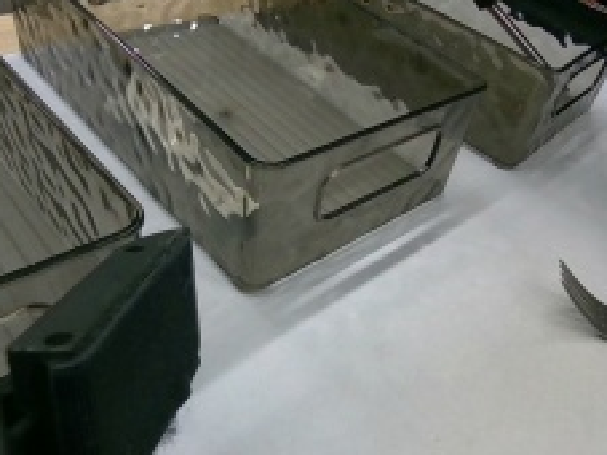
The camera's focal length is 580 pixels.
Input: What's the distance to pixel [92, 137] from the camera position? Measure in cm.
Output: approx. 34.4 cm
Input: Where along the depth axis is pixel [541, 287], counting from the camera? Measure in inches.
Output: approx. 11.9 in
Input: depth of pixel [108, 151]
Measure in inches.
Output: approx. 13.2 in
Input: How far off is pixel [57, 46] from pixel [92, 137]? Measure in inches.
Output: approx. 2.1 in
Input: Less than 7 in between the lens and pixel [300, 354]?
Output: no
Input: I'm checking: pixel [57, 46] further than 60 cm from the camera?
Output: no
